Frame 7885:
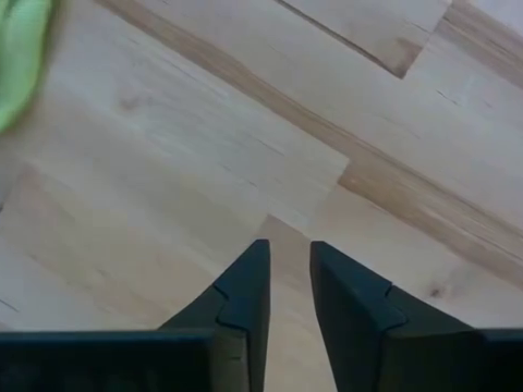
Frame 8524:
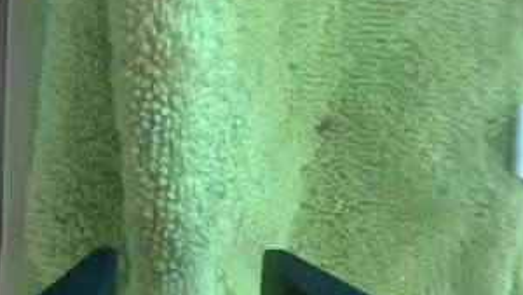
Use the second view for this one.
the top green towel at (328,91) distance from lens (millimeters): 159
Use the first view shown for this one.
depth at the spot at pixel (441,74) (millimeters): 162
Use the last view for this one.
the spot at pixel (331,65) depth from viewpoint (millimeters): 158
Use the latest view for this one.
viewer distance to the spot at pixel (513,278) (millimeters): 174
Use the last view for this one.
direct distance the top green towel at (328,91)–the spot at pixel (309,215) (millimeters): 34
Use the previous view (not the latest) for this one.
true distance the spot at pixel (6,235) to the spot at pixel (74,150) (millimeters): 62
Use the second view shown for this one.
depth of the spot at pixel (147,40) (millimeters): 108
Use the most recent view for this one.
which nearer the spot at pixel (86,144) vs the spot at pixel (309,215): spot at pixel (86,144)
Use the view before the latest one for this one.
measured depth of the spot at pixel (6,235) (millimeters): 191
